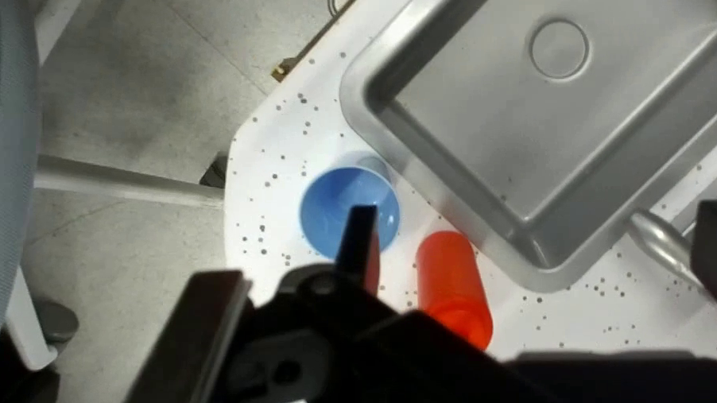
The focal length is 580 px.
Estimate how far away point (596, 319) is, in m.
0.342
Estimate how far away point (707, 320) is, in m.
0.346
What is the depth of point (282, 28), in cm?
85.0
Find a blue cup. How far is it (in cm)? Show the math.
Position in the image: (338, 186)
Edge pixels: (299, 212), (397, 197)
Span in pixels = √((397 − 299)² + (212 − 197)²) = 99 px
True span ≈ 4.7 cm
Distance = focal length × true span / span in pixels = 580 × 4.7 / 99 = 27.5 cm
